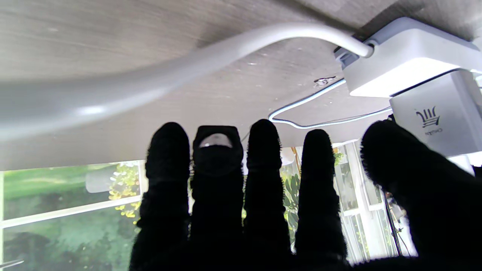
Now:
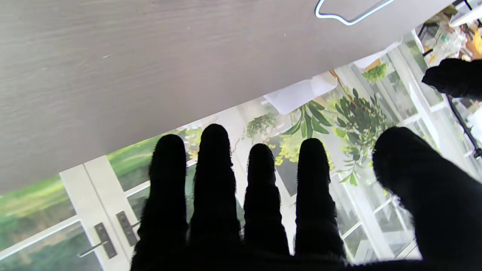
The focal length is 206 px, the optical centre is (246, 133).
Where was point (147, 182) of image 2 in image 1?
[42, 214]
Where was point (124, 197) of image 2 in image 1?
[1, 227]
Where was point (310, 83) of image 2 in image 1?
hidden
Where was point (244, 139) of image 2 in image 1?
hidden
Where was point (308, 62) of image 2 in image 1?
hidden
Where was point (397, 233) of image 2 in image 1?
out of view
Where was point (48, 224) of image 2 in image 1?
out of view
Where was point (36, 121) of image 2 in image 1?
out of view
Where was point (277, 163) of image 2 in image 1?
hidden
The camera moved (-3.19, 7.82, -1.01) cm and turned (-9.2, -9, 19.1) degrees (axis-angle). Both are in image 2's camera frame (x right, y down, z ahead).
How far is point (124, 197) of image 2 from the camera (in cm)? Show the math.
Same point in image 1: (1, 227)
Lens distortion: too large to triangulate
Depth ≈ 42.7 cm
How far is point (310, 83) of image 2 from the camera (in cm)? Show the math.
Same point in image 1: hidden, so can't triangulate
Depth ≈ 67.1 cm
